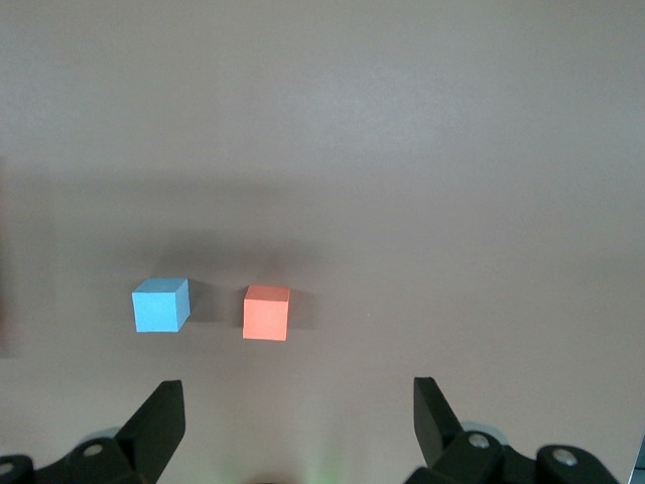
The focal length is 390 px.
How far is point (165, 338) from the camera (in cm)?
61.5
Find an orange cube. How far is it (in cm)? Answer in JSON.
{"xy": [265, 313], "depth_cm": 55.0}
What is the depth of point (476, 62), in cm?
53.7
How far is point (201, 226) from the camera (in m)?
0.57
